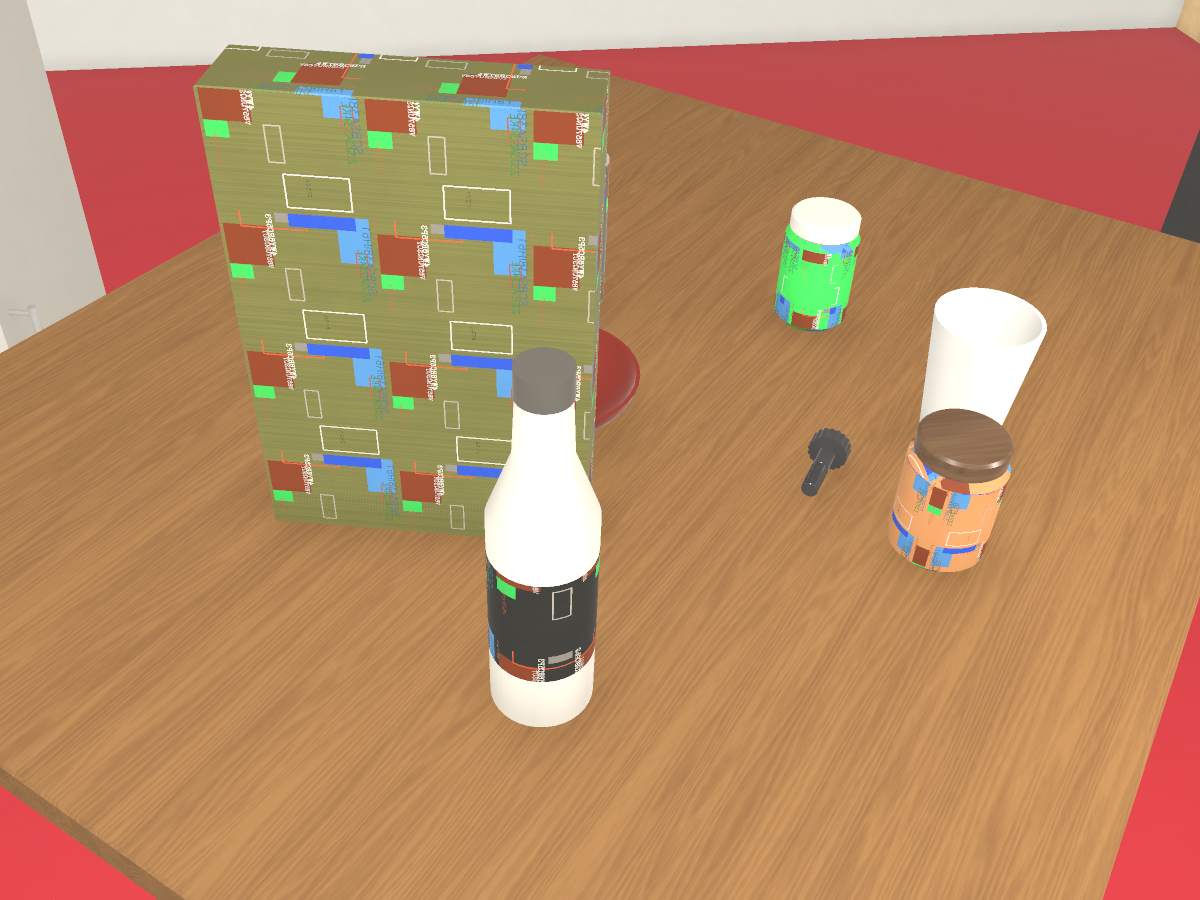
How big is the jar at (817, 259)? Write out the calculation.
Actual span ≈ 10.8 cm
Endpoints: (804, 330), (830, 198)
Apparent span = sqrt((830 - 804)^2 + (330 - 198)^2) = 135 px
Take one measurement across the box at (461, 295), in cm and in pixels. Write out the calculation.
Actual span ≈ 20.9 cm
Endpoints: (231, 285), (599, 301)
Apparent span = sqrt((599 - 231)^2 + (301 - 285)^2) = 368 px
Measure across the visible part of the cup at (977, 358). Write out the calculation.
Actual span ≈ 6.6 cm
Endpoints: (929, 352), (1030, 365)
Apparent span = sqrt((1030 - 929)^2 + (365 - 352)^2) = 102 px
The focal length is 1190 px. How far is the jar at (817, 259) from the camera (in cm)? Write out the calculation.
Depth = focal length * actual span / apparent span = 1190 * 10.8 / 135 = 95.2 cm
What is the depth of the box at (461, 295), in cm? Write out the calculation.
Depth = focal length * actual span / apparent span = 1190 * 20.9 / 368 = 67.6 cm
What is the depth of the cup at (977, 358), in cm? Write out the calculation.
Depth = focal length * actual span / apparent span = 1190 * 6.6 / 102 = 77.0 cm
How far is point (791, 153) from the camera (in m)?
1.242
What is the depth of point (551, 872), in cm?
60.7
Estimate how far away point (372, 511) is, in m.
0.782
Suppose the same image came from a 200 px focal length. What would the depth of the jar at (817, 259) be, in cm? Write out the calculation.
Depth = focal length * actual span / apparent span = 200 * 10.8 / 135 = 16.0 cm
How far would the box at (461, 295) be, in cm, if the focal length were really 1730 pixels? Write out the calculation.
Depth = focal length * actual span / apparent span = 1730 * 20.9 / 368 = 98.3 cm
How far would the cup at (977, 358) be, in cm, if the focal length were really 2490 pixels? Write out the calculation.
Depth = focal length * actual span / apparent span = 2490 * 6.6 / 102 = 161.1 cm
